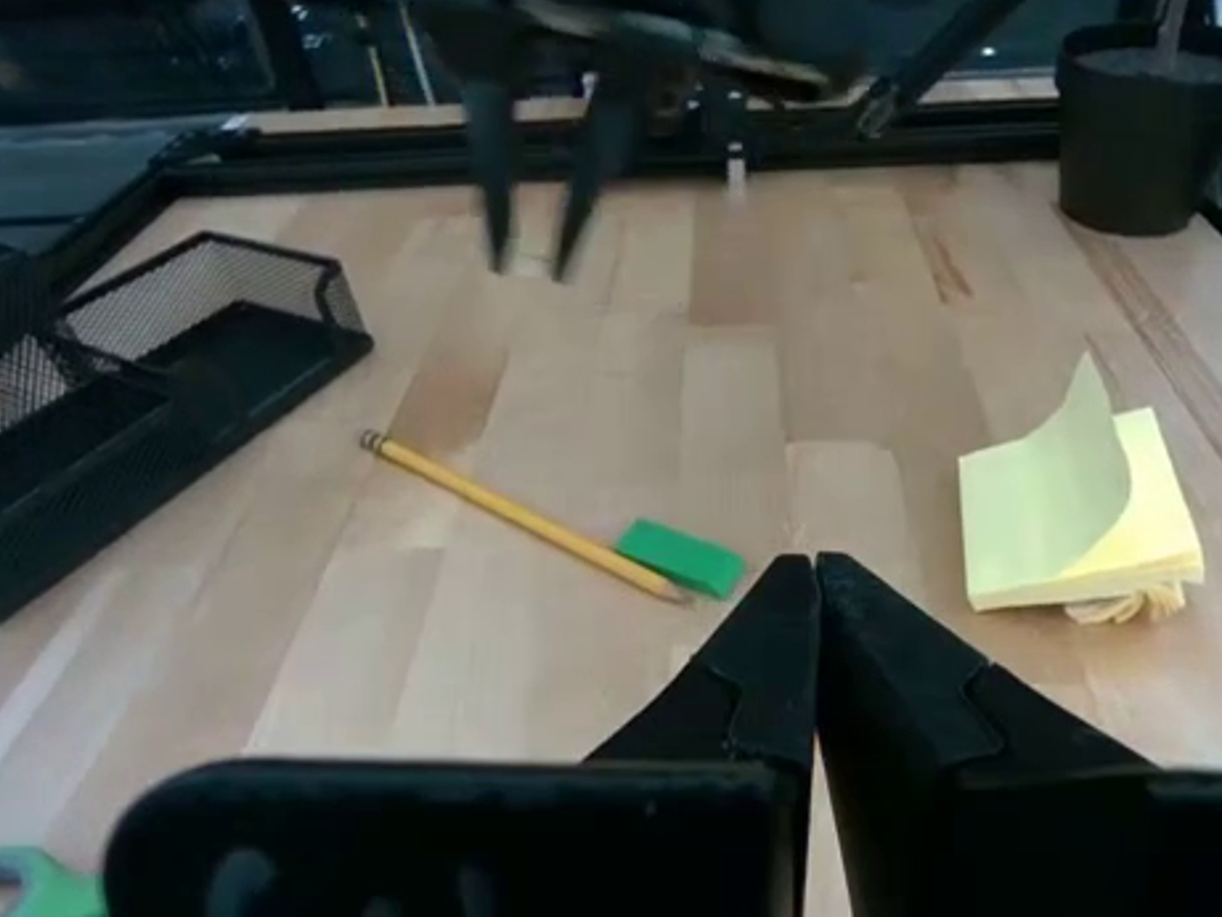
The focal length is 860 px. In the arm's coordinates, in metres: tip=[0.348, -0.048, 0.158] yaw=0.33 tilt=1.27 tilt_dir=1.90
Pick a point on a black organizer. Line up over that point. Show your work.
Black organizer: pixel (128, 382)
Spot straight below the gripper: below the image
Offset right in the image ≈ -0.279 m
Offset up in the image ≈ 0.241 m
Image right, in the arm's axes = (cos(yaw), sin(yaw)) = (cos(0.33), sin(0.33)) = (0.946, 0.324)
Image up, in the arm's axes = (-sin(yaw), cos(yaw)) = (-0.324, 0.946)
Move = offset right · image right + offset up · image up = -0.279 · (0.946, 0.324) + 0.241 · (-0.324, 0.946) = (-0.342, 0.138) m
Target = tip + move = (0.348, -0.048) + (-0.342, 0.138) = (0.006, 0.090) m
Length of the move = √((-0.342)² + 0.138²) = 0.369 m
Already lined up (within 0.02 m)? 0.369 ≥ 0.02, so no
